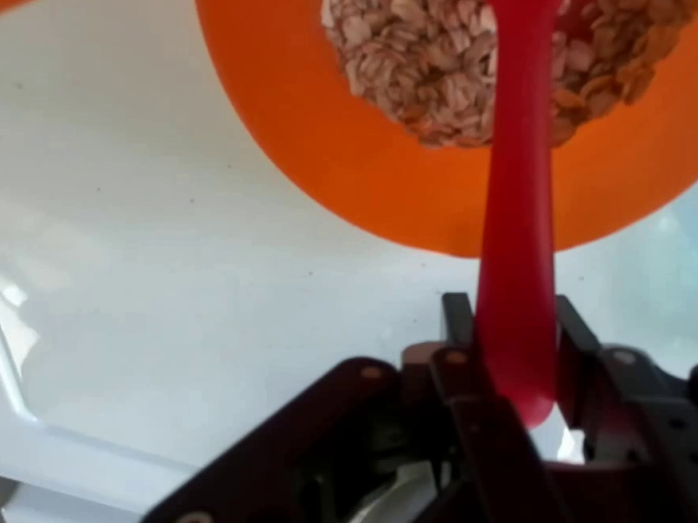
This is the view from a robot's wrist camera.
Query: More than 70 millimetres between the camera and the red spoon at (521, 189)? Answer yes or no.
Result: yes
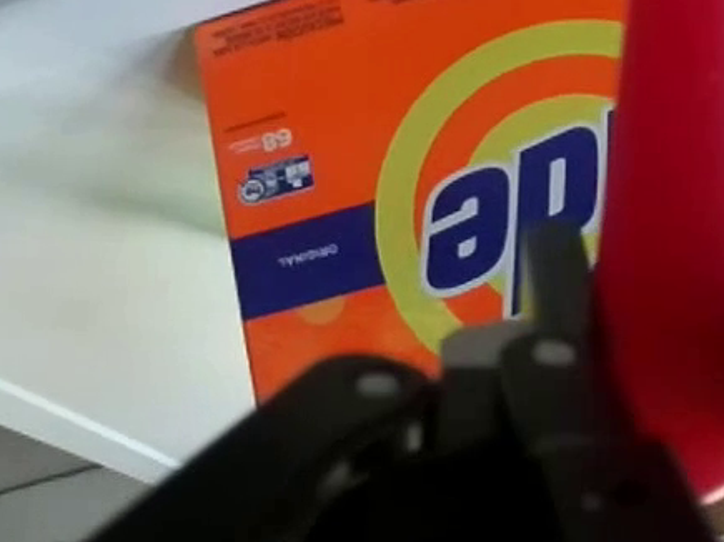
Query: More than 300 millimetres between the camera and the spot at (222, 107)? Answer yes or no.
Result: yes
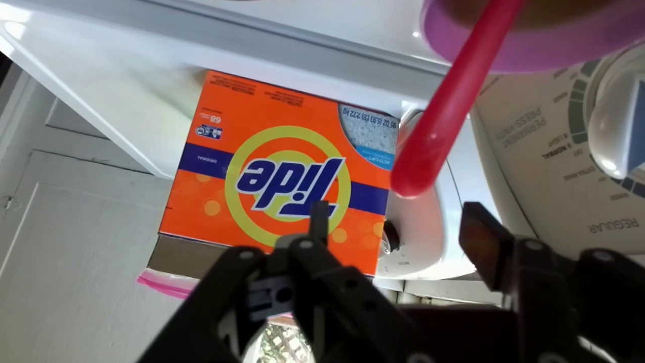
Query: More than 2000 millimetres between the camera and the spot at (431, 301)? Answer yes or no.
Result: no
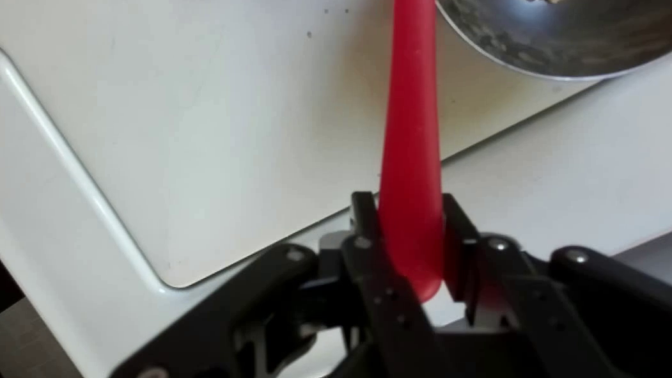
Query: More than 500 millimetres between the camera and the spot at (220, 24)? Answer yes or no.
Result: no
